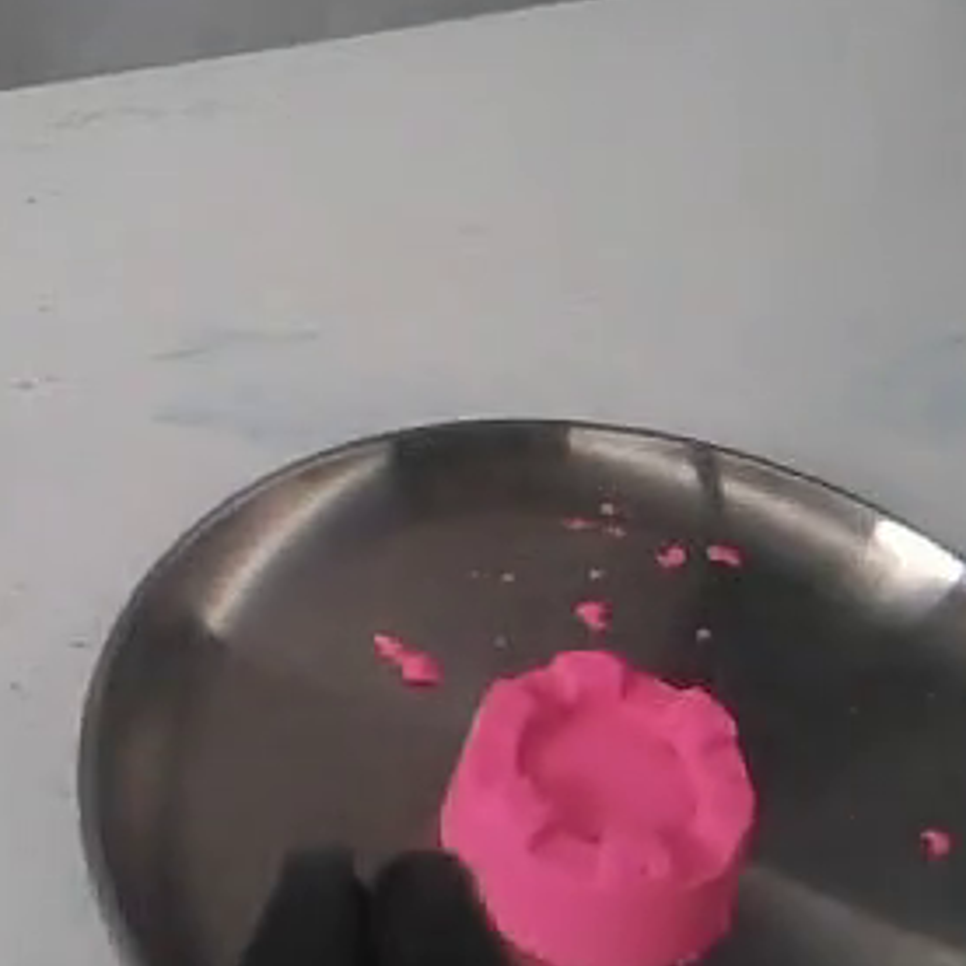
What would you say the width of the pink dough at (600, 806) is in mm? Answer in JSON.
Answer: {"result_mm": 59}
Need depth of the pink dough at (600, 806) from the camera. Use mm. Answer in JSON.
Answer: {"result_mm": 358}
